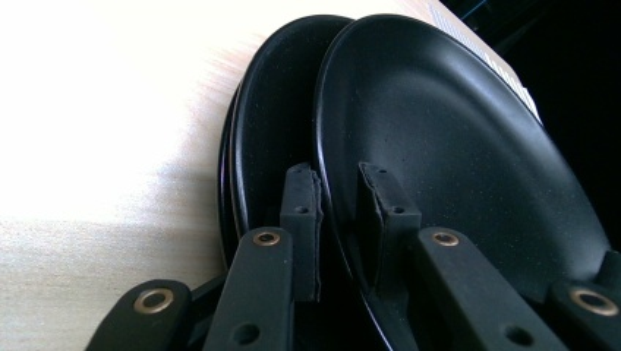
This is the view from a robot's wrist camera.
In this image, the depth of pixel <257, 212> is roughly 9 cm.
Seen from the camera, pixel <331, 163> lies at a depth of 10 cm.
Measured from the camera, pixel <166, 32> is 14 cm away.
